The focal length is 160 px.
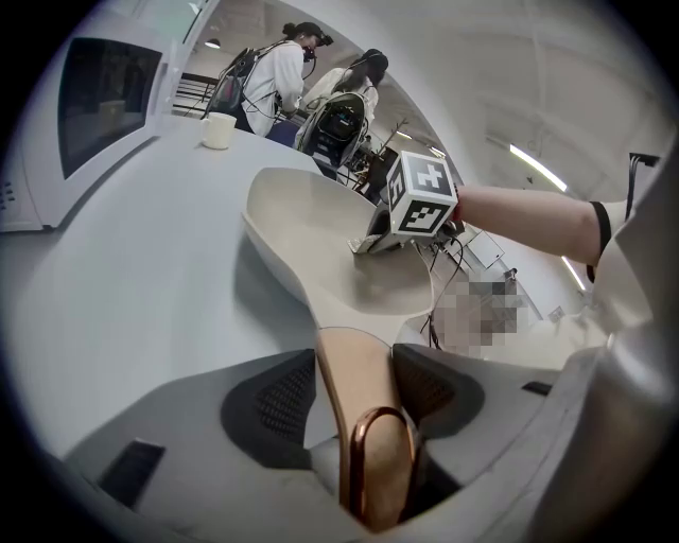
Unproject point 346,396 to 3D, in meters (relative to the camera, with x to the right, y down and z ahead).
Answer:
(-0.002, 0.061, 0.064)

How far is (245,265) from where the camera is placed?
190mm

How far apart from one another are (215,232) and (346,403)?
25.5 centimetres

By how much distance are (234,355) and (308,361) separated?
0.340 ft

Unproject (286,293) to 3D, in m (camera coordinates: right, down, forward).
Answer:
(-0.083, 0.035, 0.203)

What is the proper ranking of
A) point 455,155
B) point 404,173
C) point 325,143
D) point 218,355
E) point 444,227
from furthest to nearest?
point 455,155 → point 325,143 → point 444,227 → point 404,173 → point 218,355

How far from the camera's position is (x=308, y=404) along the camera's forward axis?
76 mm

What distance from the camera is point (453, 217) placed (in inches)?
9.44

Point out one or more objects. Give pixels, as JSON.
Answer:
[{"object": "table", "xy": [149, 255]}]

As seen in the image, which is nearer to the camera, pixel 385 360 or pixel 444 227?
pixel 385 360

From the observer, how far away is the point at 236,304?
0.503 ft

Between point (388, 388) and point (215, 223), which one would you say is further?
point (215, 223)

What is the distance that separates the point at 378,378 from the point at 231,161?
52.4 centimetres

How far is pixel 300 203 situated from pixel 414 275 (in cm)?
20.7

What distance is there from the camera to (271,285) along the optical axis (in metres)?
0.195

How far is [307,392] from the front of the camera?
0.074m

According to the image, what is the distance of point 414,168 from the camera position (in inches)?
6.22

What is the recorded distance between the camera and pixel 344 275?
0.748ft
